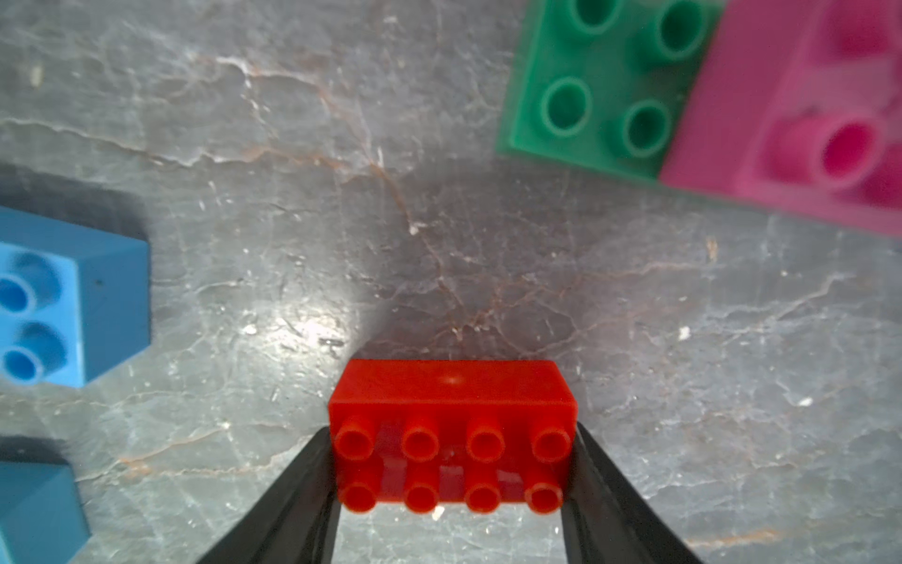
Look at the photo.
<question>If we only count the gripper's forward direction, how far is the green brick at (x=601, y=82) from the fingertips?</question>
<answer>About 9 mm.</answer>
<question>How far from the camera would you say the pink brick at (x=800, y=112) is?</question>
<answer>Close to 46 mm.</answer>
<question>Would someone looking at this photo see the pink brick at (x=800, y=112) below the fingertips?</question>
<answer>No.</answer>
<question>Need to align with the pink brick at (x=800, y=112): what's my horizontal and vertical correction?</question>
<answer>Roughly 47 mm to the right and 87 mm up.</answer>
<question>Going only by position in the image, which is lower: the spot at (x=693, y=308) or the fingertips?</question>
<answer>The fingertips are lower in the image.</answer>
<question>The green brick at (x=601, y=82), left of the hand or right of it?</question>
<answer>From what I can see, right.</answer>
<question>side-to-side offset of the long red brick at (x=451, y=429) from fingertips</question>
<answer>Approximately 3 mm to the left.</answer>
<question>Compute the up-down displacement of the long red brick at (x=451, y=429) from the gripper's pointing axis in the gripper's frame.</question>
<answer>Roughly 18 mm up.</answer>
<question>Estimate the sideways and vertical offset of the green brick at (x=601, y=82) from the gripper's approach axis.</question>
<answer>The in-plane displacement from the gripper axis to the green brick at (x=601, y=82) amounts to 26 mm to the right and 91 mm up.</answer>
